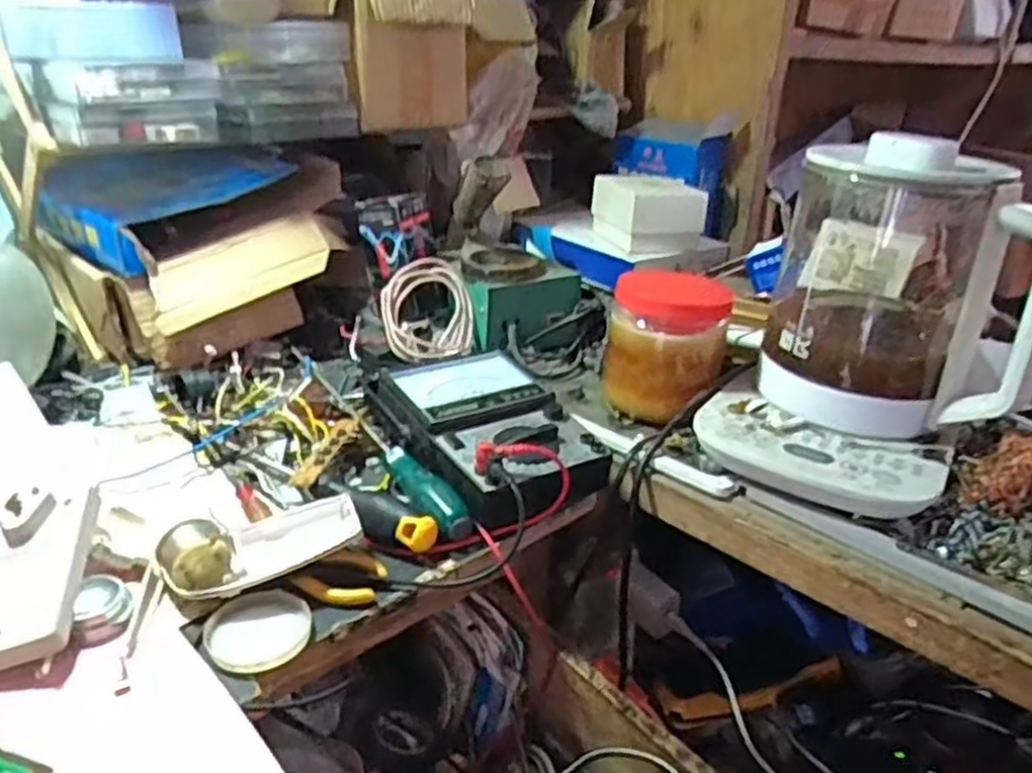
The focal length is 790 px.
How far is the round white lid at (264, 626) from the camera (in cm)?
44.3
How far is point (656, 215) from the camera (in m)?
0.820
